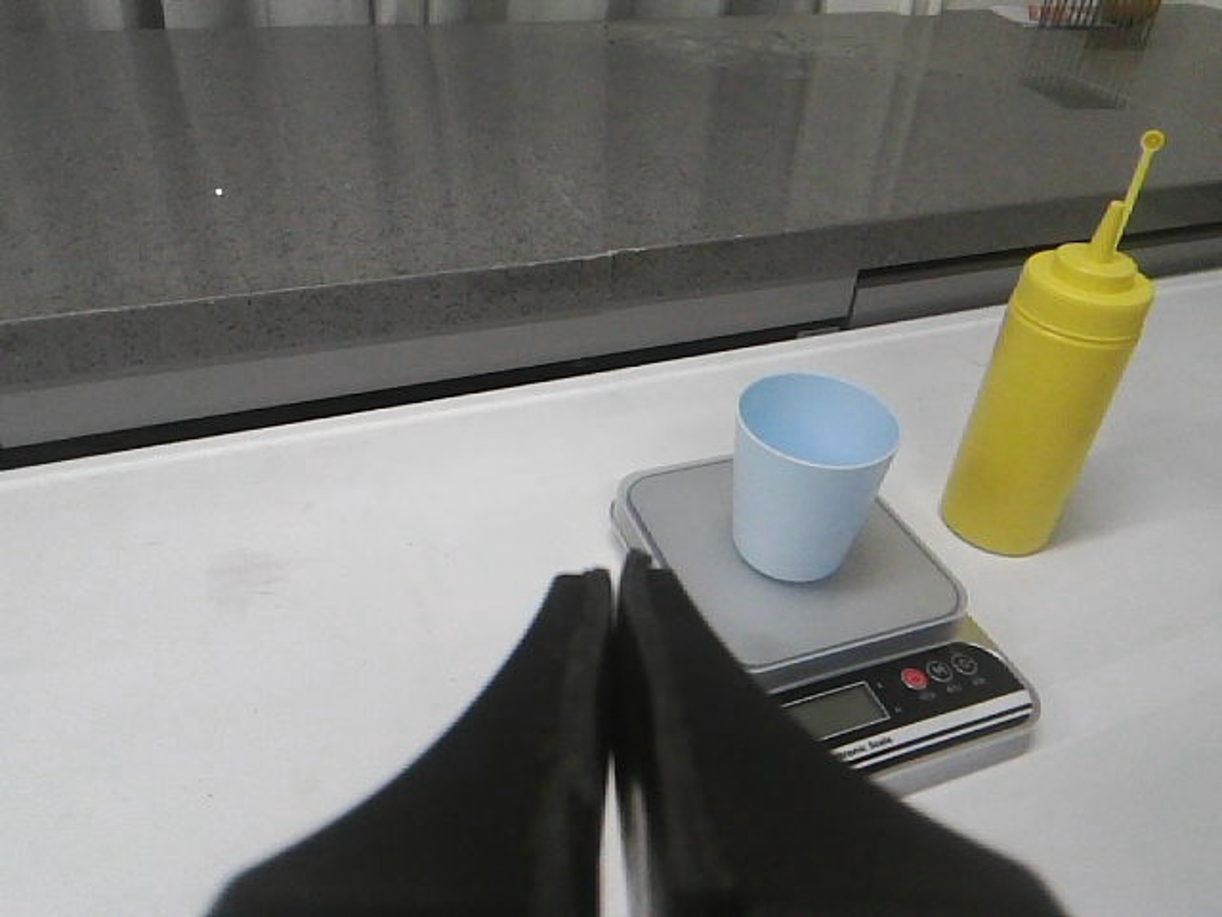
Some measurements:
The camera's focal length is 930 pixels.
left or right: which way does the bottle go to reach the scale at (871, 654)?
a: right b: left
b
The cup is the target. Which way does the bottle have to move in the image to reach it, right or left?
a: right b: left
b
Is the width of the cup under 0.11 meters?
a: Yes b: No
a
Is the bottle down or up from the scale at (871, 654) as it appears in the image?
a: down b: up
b
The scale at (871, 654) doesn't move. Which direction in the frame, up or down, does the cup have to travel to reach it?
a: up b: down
b
